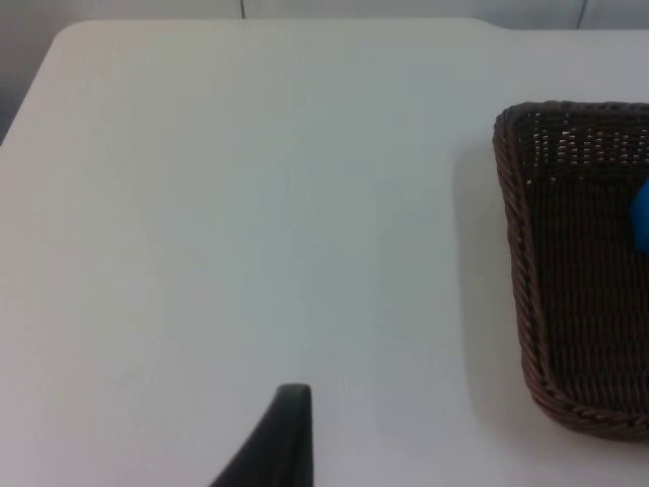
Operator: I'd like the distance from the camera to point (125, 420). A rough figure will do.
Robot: It's 41 centimetres away.
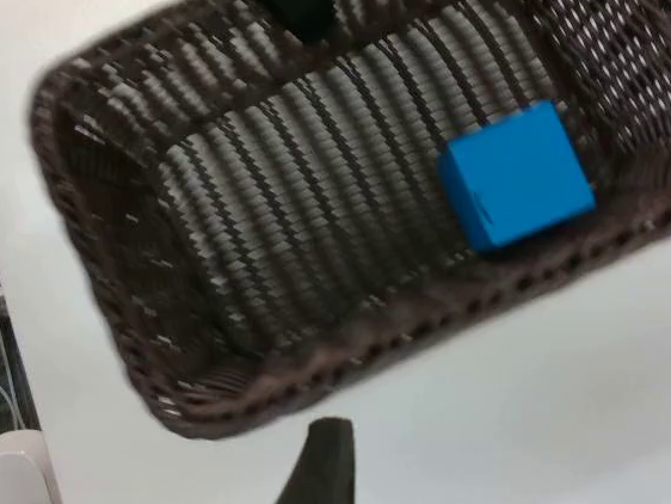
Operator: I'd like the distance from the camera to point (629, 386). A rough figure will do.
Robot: It's 42 centimetres away.
